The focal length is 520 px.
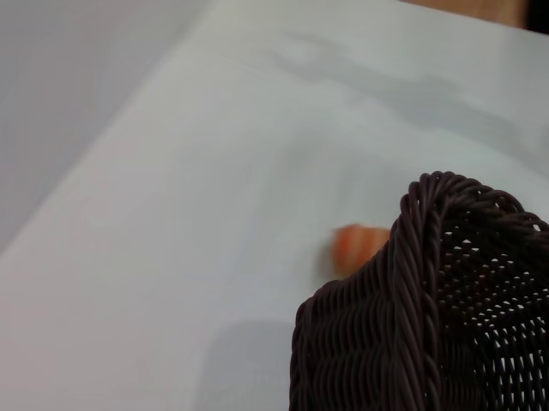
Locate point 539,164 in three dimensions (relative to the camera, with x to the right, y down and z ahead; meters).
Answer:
(0.258, -0.041, 0.505)

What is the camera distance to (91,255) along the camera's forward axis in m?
0.453

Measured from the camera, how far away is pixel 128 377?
393mm

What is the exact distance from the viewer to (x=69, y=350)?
405 millimetres

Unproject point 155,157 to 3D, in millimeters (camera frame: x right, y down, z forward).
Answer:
(-111, -50, 512)

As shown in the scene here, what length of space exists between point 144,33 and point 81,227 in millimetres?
225

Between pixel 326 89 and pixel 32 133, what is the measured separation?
29.6 cm

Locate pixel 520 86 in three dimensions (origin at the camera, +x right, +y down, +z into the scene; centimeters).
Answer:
(27.0, -13.1, 56.7)

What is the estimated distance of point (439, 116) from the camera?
1.777ft

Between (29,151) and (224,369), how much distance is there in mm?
265

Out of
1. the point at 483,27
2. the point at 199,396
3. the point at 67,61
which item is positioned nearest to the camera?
the point at 199,396

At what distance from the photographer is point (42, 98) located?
1.612ft

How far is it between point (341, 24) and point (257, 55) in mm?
109

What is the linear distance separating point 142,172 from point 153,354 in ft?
0.592

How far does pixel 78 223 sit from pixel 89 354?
0.410 ft

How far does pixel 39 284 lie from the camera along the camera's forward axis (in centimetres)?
43.5

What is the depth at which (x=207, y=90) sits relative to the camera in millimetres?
559

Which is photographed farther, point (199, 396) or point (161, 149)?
point (161, 149)

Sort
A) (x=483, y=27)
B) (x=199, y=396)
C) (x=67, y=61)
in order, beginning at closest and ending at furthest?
(x=199, y=396) → (x=67, y=61) → (x=483, y=27)

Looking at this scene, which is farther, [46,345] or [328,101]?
[328,101]

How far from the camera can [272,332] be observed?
0.418 m

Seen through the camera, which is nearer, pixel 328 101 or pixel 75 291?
pixel 75 291

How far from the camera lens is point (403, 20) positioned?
0.623 metres
